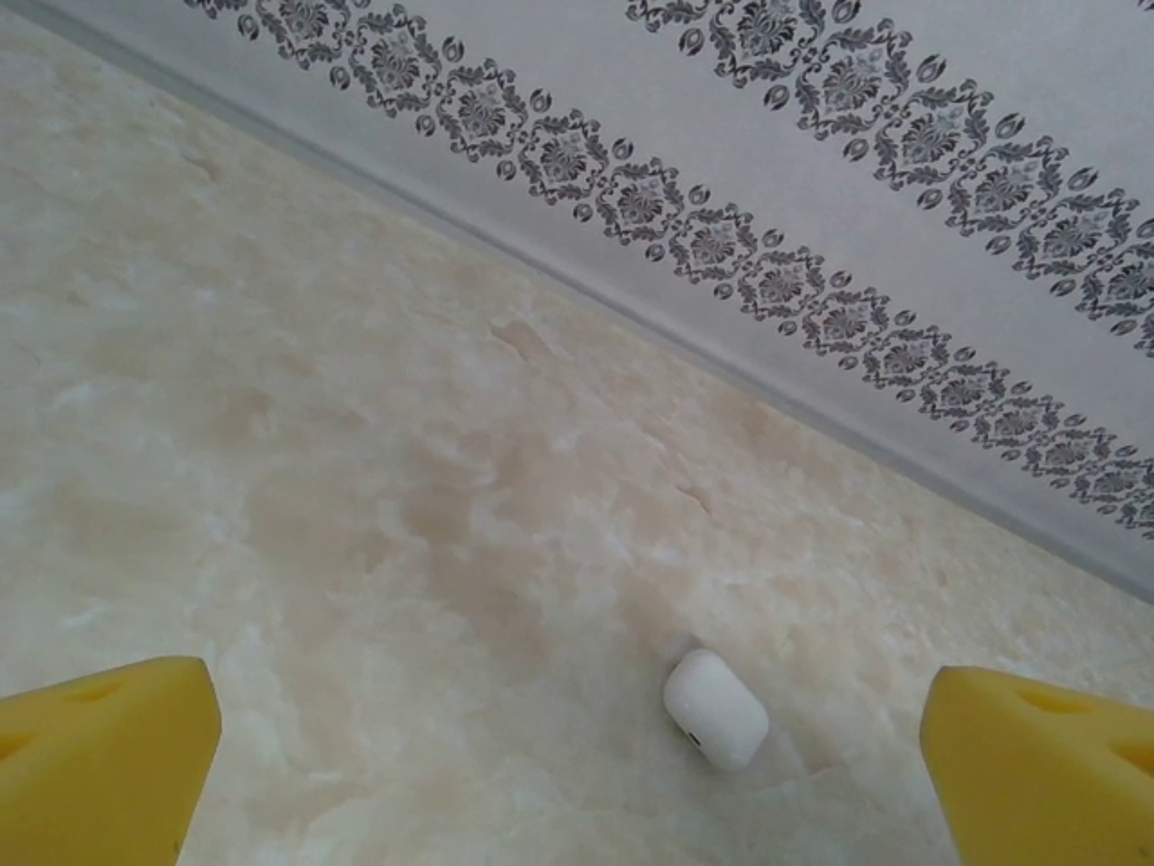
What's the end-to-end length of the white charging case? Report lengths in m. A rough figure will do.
Approx. 0.06 metres
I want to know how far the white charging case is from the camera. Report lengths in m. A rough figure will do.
Approx. 0.37 metres
